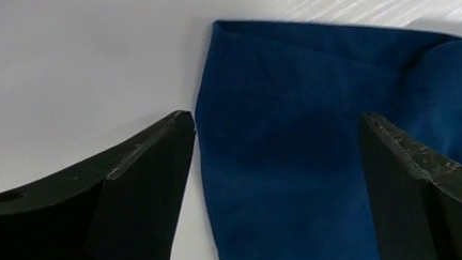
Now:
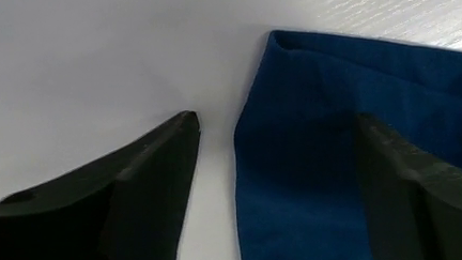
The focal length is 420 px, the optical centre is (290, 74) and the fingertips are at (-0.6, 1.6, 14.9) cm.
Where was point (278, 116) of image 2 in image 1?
[231, 95]
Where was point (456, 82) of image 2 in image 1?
[382, 54]
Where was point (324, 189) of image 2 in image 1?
[278, 159]
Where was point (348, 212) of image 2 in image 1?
[301, 177]
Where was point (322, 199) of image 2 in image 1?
[277, 168]
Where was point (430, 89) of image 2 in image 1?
[360, 62]
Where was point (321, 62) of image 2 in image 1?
[262, 44]
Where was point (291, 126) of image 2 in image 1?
[243, 103]
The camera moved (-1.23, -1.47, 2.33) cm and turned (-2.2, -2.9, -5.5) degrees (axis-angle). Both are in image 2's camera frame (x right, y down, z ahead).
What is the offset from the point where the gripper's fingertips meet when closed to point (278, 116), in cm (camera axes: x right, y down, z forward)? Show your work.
Same point in image 1: (231, 95)
Lens distortion: small
Without the rotation = (231, 95) rotated by (2.2, 2.9, 5.5) degrees = (252, 74)
Parallax in y = 74 - 116 = -42 px
Pixels from centre = 74 - 74 = 0 px
Depth = (focal length × move down - pixels from centre × move ahead) / parallax = (420 × (-1.47) - 0 × 2.33) / (-42) = (-617.4 - 0) / (-42) = -617.4 / (-42) = 14.7 cm
Right of the camera = (x - centre x) × depth / focal length = (278 - 290) × 14.7 / 420 = -0.4 cm
Down from the camera = (y - centre y) × depth / focal length = (116 - 74) × 14.7 / 420 = 1.5 cm
From the fingertips = (right, down, depth) - fingertips = (-0.4, 1.5, 14.7) - (-0.6, 1.6, 14.9) = (0.2, -0.1, -0.2) cm
Between the fingers? yes
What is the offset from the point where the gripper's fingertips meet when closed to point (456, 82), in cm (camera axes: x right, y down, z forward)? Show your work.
Same point in image 1: (382, 54)
Lens distortion: small
Without the rotation = (382, 54) rotated by (2.2, 2.9, 5.5) degrees = (407, 48)
Parallax in x = 407 - 456 = -49 px
Pixels from centre = 407 - 290 = 117 px
Depth = (focal length × move right - pixels from centre × move ahead) / parallax = (420 × (-1.23) - 117 × 2.33) / (-49) = (-516.6 - 272.61) / (-49) = -789.21 / (-49) = 16.1 cm
Right of the camera = (x - centre x) × depth / focal length = (456 - 290) × 16.1 / 420 = 6.4 cm
Down from the camera = (y - centre y) × depth / focal length = (82 - 74) × 16.1 / 420 = 0.3 cm
From the fingertips = (right, down, depth) - fingertips = (6.4, 0.3, 16.1) - (-0.6, 1.6, 14.9) = (7.0, -1.3, 1.2) cm
Between the fingers? no
